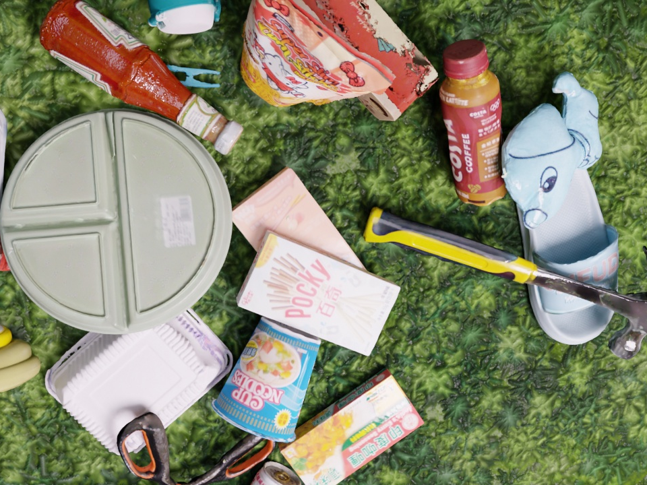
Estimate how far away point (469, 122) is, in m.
0.600
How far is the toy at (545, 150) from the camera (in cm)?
63.7
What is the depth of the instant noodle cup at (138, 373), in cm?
65.8
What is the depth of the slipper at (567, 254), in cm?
69.7
